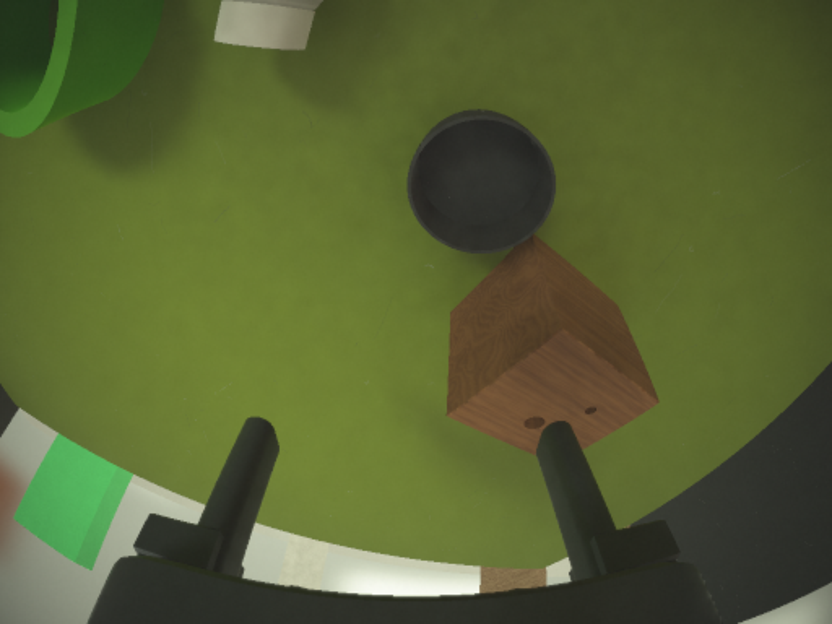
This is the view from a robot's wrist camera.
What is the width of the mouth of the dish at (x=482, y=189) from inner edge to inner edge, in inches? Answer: 1.9 inches
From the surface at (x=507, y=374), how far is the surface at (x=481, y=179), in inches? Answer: 2.9 inches
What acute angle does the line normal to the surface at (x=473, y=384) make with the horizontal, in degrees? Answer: 1 degree
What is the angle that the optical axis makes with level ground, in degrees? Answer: 50 degrees
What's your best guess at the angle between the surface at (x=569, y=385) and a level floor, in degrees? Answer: 0 degrees
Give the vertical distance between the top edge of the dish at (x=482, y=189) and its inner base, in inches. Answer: 0.7 inches
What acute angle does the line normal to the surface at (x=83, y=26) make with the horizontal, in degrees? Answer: 1 degree
